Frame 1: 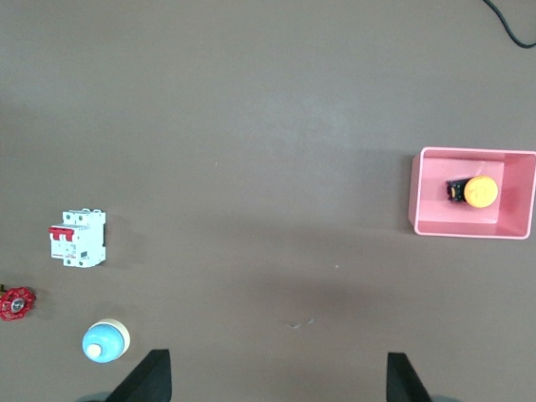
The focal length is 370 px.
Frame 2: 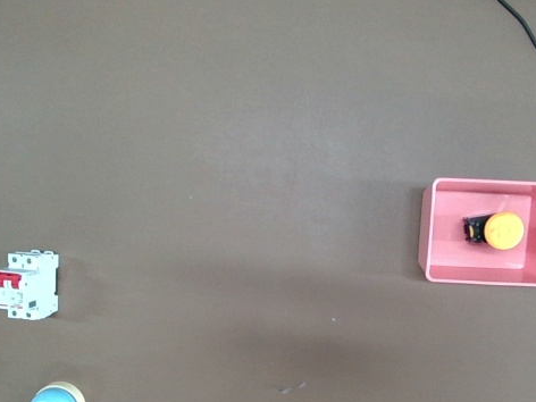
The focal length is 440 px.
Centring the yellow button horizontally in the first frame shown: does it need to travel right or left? left
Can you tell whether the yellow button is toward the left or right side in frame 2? right
